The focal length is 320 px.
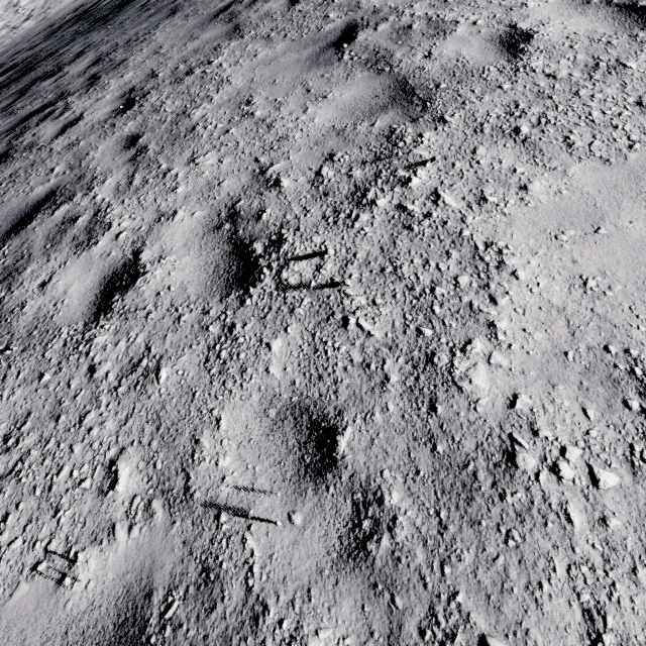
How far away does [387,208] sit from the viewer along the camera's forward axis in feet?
7.43

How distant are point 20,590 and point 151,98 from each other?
17.5ft

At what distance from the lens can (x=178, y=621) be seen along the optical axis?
4.36 feet

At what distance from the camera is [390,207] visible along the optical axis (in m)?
2.27

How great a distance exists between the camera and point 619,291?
1.63 meters

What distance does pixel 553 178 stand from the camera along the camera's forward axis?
2082 mm

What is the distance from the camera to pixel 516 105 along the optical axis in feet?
8.29

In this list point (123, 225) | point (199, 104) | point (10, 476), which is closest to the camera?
point (10, 476)

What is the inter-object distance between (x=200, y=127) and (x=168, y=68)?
103 inches

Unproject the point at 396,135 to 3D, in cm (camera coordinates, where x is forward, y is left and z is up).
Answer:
(267, -60, 155)

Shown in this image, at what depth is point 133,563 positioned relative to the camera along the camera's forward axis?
147 centimetres

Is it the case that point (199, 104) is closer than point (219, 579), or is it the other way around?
point (219, 579)

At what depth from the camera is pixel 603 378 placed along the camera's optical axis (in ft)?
4.74

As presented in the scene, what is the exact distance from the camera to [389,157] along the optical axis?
254cm

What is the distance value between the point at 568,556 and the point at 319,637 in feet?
3.16

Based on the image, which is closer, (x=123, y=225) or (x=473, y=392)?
(x=473, y=392)

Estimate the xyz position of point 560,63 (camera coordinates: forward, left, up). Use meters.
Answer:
(2.70, -1.98, 2.17)

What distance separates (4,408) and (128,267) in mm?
1215

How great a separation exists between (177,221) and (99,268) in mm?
734

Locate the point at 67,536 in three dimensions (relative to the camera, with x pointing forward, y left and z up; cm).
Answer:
(159, 126, -105)

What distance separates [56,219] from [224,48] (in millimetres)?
3623

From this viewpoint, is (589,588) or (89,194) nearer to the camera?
(589,588)

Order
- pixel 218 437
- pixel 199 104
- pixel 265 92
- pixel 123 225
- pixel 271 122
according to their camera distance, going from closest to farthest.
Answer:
1. pixel 218 437
2. pixel 123 225
3. pixel 271 122
4. pixel 265 92
5. pixel 199 104
